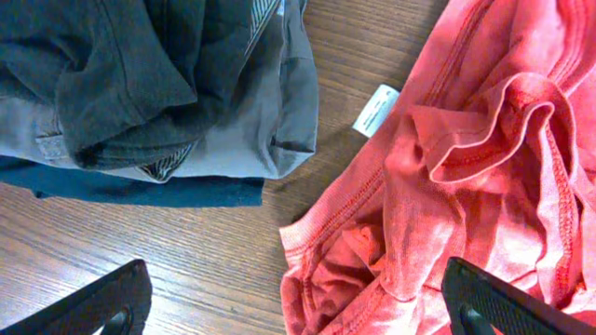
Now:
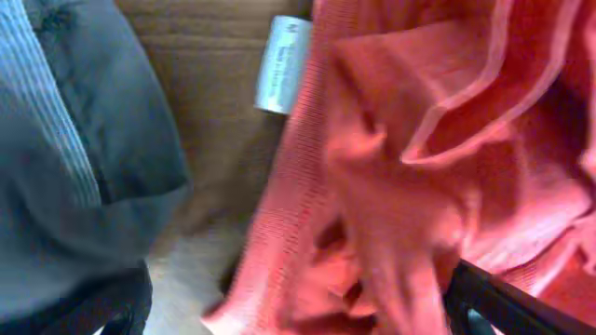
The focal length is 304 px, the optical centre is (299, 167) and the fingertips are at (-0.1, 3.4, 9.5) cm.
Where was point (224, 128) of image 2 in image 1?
[333, 134]
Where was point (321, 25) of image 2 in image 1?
[404, 96]
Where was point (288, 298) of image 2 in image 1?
[328, 240]
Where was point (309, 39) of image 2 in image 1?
[395, 101]
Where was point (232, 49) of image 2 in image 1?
[356, 96]
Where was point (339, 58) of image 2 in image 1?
[410, 114]
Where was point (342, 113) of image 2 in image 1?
[403, 141]
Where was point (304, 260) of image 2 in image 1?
[347, 221]
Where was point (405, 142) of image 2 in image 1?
[433, 166]
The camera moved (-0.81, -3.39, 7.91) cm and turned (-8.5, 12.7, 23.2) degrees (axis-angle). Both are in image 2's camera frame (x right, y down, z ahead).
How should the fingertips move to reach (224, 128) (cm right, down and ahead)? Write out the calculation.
Match in image 1: (333, 134)
Lens distortion: small
Without the rotation = (333, 134) rotated by (8.5, -12.7, -23.2) degrees = (241, 91)
Parallax in y = 91 − 128 = -37 px
Pixels from centre = 91 − 167 = -76 px
Depth = (focal length × move down − pixels from centre × move ahead) / parallax = (304 × (-3.39) − (-76) × 7.91) / (-37) = (-1030.56 − (-601.16)) / (-37) = -429.4 / (-37) = 11.6 cm
Right of the camera = (x − centre x) × depth / focal length = (224 − 299) × 11.6 / 304 = -2.9 cm
Down from the camera = (y − centre y) × depth / focal length = (128 − 167) × 11.6 / 304 = -1.5 cm
From the fingertips = (right, down, depth) − fingertips = (-2.9, -1.5, 11.6) − (-0.1, 3.4, 9.5) = (-2.8, -4.9, 2.1) cm
Is that point where the fingertips would close? no
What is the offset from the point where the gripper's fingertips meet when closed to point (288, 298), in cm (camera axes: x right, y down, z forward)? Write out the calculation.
Match in image 1: (328, 240)
Lens distortion: small
Without the rotation = (328, 240) rotated by (8.5, -12.7, -23.2) degrees = (279, 191)
Parallax in y = 191 − 298 = -107 px
Pixels from centre = 191 − 167 = 24 px
Depth = (focal length × move down − pixels from centre × move ahead) / parallax = (304 × (-3.39) − 24 × 7.91) / (-107) = (-1030.56 − 189.84) / (-107) = -1220.4 / (-107) = 11.4 cm
Right of the camera = (x − centre x) × depth / focal length = (288 − 299) × 11.4 / 304 = -0.4 cm
Down from the camera = (y − centre y) × depth / focal length = (298 − 167) × 11.4 / 304 = 4.9 cm
From the fingertips = (right, down, depth) − fingertips = (-0.4, 4.9, 11.4) − (-0.1, 3.4, 9.5) = (-0.3, 1.5, 1.9) cm
Is that point where the fingertips would close? no
